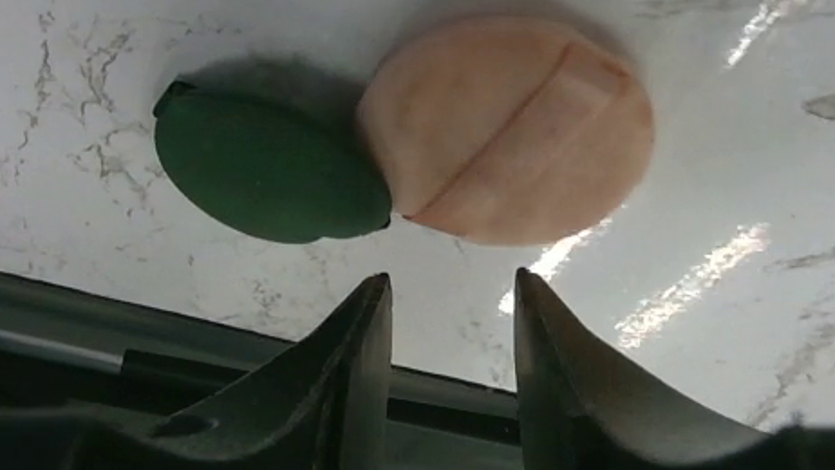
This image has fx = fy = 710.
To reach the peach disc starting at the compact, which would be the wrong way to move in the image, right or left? left
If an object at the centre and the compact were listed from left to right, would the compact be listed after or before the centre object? before
